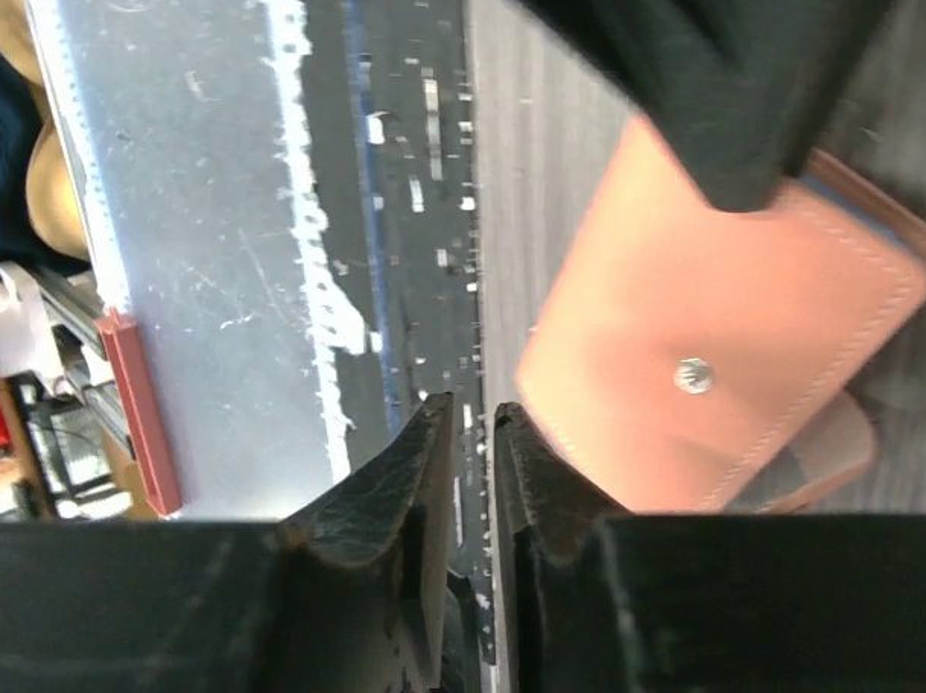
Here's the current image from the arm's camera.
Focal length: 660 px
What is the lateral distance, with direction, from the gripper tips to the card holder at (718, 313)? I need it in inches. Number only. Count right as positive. 2.2
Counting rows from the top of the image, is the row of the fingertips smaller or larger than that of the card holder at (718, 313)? larger
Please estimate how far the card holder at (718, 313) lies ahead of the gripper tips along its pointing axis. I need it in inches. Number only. 0.6
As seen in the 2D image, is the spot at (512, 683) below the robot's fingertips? yes
